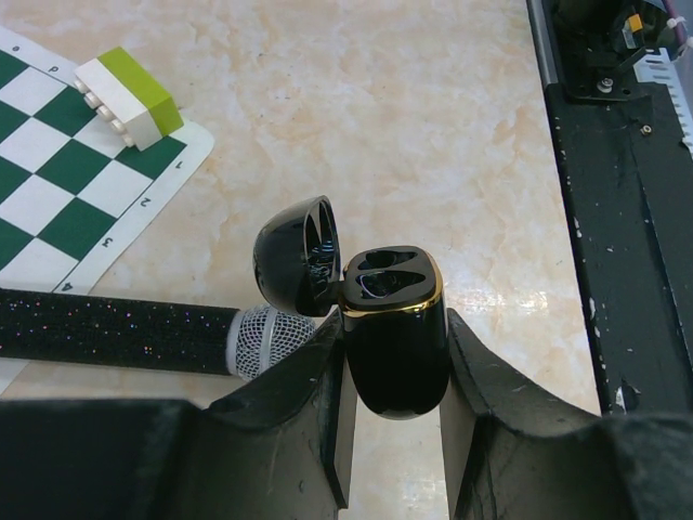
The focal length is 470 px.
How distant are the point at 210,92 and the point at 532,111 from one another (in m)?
0.269

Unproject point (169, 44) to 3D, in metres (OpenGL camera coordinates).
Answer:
(-0.148, 0.182, -0.411)

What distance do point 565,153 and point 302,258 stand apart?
347mm

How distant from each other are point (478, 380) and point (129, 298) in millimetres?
285

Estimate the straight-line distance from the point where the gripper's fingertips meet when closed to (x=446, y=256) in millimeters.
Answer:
194

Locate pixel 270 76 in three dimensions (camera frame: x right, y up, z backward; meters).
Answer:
(-0.063, 0.153, -0.399)

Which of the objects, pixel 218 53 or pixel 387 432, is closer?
pixel 387 432

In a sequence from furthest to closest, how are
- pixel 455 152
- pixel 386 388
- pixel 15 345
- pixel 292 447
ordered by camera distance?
pixel 455 152 > pixel 15 345 > pixel 386 388 > pixel 292 447

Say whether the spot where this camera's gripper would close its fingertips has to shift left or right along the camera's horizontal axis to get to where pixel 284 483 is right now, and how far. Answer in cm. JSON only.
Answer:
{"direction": "left", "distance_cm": 2.4}

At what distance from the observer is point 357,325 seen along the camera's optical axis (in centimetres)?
9.0

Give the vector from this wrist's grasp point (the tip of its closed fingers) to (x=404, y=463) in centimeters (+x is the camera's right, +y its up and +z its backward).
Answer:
(1.9, -10.2, -12.9)

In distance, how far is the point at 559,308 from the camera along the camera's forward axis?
31.7cm

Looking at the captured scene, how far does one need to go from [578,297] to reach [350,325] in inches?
11.12

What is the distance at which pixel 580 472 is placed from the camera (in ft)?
0.114

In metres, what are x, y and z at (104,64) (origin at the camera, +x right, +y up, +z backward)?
(-0.174, 0.142, -0.356)

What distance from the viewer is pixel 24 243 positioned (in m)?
0.333

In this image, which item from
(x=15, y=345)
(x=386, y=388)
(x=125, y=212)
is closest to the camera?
(x=386, y=388)

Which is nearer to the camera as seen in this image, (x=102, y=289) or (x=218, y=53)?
(x=102, y=289)

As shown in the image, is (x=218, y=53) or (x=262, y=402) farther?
(x=218, y=53)

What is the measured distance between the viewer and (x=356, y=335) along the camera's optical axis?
9.1 cm

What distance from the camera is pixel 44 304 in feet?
0.923

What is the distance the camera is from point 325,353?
0.104 meters

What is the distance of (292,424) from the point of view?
0.210ft

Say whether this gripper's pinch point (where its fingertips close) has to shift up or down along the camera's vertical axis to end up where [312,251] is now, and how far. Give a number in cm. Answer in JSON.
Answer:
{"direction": "up", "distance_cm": 2.1}

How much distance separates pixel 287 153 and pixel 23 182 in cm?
18.4

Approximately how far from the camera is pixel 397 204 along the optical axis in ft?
1.150

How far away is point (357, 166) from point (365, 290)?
0.902 ft
